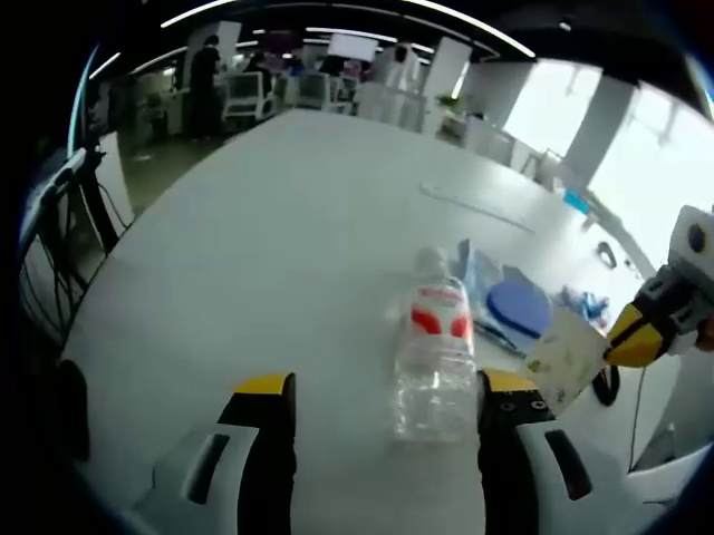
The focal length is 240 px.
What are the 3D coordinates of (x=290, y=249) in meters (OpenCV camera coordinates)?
(-0.095, -0.027, 0.238)

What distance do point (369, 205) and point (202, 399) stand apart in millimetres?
310

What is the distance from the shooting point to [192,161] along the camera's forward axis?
1621 mm

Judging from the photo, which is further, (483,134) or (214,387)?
(483,134)

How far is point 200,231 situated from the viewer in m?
0.218

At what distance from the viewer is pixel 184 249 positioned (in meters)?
0.196

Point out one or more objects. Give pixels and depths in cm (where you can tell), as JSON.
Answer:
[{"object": "cup", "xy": [563, 359], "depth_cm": 11.4}, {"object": "blue tissue packet", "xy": [580, 303], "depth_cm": 27.5}, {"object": "black cable", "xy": [606, 386]}, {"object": "white power strip", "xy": [474, 206], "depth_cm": 44.2}, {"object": "white table", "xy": [279, 245], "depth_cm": 23.7}, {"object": "clear plastic bottle", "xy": [435, 354]}]

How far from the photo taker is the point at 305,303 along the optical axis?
200 mm

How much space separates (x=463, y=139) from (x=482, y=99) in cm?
383.9

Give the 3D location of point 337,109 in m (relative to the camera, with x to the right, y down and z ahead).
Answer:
(-0.428, -1.656, 1.940)

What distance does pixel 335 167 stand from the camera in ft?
1.305

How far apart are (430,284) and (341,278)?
91 millimetres

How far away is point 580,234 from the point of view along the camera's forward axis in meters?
0.662

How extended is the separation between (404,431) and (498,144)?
171.9 centimetres

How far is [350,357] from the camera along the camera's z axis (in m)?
0.178

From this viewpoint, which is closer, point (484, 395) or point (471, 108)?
point (484, 395)

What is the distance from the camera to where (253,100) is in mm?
1646

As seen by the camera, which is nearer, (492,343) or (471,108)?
(492,343)
